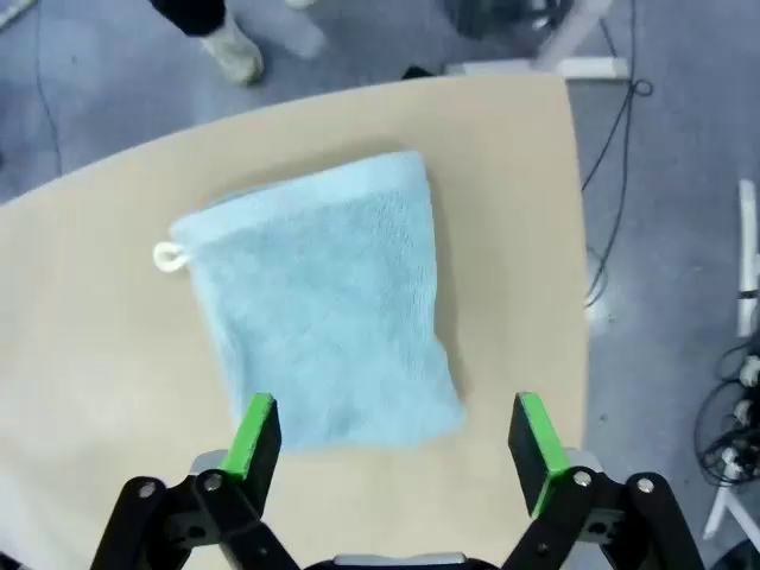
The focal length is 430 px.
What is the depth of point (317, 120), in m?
0.267
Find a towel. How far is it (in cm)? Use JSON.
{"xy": [322, 314], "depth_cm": 26.9}
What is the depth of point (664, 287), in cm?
110.4
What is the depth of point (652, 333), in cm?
113.5
